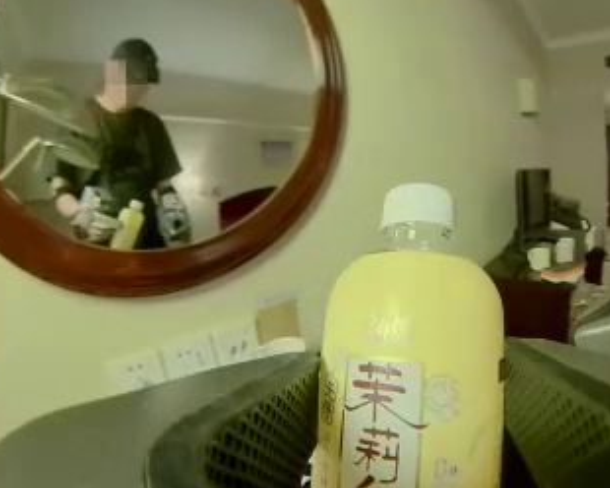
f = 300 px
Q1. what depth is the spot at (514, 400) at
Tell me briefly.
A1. 9.1 cm.

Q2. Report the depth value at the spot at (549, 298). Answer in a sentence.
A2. The camera is 96.4 cm from the spot at (549, 298).

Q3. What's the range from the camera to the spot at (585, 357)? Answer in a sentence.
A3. The depth is 6.9 cm.

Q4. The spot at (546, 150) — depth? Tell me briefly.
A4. Close to 225.0 cm.

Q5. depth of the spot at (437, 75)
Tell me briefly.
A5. Approximately 94.9 cm.

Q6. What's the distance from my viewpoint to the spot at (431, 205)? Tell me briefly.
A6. Around 11.1 cm.

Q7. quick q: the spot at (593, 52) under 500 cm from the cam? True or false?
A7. True.

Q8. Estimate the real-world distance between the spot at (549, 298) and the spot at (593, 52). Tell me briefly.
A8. About 374.3 cm apart.

